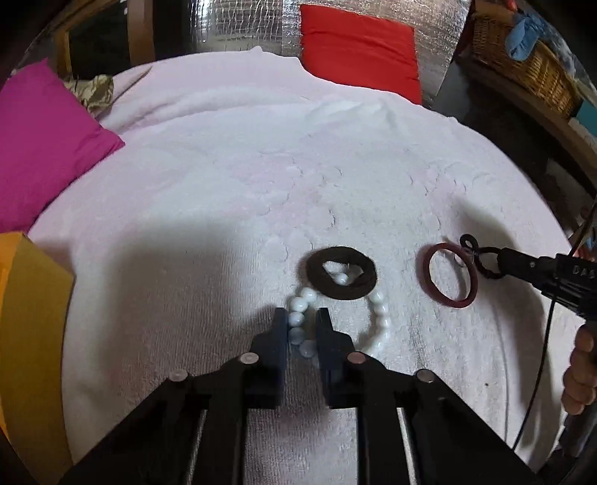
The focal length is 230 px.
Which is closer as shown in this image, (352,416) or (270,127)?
(352,416)

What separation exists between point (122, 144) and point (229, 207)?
26.1cm

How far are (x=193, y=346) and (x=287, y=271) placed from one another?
72mm

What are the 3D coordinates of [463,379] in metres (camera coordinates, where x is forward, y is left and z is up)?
(0.106, -0.111, -0.082)

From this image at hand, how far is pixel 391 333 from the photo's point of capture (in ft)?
0.413

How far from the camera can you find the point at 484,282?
150 millimetres

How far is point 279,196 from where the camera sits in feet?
0.576

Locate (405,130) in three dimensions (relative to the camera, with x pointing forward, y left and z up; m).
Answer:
(0.294, -0.169, 0.200)

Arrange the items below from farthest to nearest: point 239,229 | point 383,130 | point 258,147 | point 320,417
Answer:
point 383,130 → point 258,147 → point 239,229 → point 320,417

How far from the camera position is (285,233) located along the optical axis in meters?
0.157

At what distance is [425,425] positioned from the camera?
0.148ft

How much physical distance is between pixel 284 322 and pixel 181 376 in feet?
0.189

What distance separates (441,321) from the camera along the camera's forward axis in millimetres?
131

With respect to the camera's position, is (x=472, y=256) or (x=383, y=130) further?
(x=383, y=130)

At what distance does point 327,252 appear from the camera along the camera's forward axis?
0.147 meters

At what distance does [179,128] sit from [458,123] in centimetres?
65.8

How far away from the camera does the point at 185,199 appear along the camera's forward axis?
0.166 metres

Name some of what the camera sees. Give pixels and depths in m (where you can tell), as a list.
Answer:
- magenta cushion (41, 149)
- red cushion (358, 49)
- wicker basket (522, 71)
- pale pink towel (261, 179): 0.185 m
